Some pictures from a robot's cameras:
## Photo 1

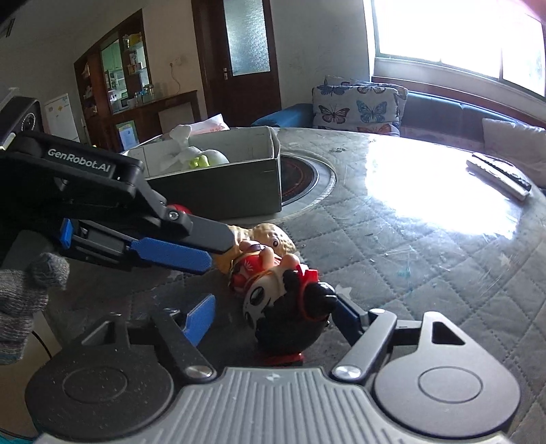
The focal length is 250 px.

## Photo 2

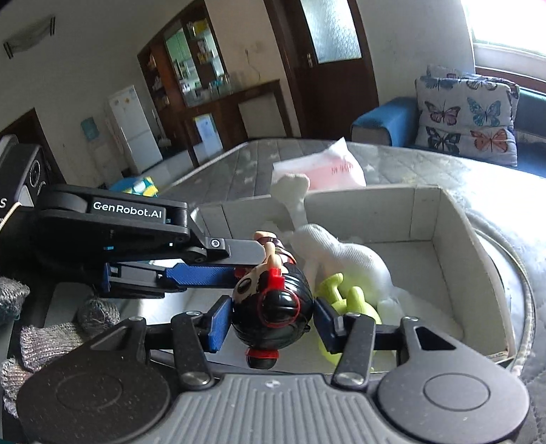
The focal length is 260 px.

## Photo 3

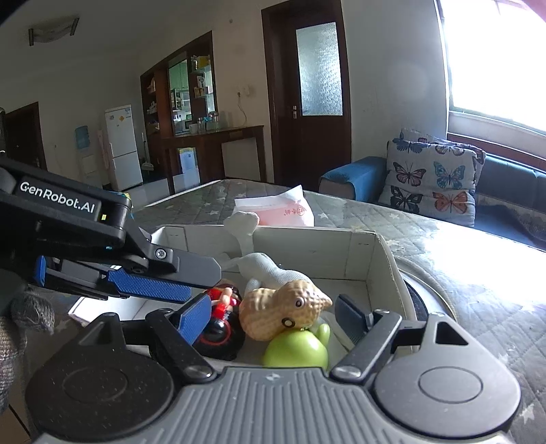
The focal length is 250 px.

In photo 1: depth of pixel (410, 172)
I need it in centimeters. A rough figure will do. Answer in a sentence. I'd say 37 cm.
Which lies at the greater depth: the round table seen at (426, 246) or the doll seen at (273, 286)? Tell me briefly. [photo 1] Looks like the round table.
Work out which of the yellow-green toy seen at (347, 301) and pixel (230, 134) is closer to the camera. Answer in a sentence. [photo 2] The yellow-green toy seen at (347, 301) is nearer the lens.
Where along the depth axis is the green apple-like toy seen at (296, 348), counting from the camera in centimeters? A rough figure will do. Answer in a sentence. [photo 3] Its depth is about 17 cm.
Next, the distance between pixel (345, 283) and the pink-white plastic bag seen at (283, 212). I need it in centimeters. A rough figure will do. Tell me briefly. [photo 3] Just about 14 cm.
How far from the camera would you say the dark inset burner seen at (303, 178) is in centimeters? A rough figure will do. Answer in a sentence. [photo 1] The dark inset burner seen at (303, 178) sits about 38 cm away.
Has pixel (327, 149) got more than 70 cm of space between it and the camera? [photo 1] no
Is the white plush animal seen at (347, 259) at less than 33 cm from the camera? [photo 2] yes
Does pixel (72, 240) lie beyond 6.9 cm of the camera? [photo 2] yes
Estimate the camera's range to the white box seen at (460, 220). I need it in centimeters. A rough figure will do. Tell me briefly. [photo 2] Depth: 18 cm.
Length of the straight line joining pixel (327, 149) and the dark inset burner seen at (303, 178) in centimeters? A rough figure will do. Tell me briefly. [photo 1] Roughly 15 cm in a straight line.
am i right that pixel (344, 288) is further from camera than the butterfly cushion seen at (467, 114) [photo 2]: no
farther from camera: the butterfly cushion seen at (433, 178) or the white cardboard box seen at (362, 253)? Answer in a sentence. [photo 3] It's the butterfly cushion.
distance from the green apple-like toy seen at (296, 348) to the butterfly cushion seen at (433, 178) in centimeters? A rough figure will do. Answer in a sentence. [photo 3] It comes to 145 cm.
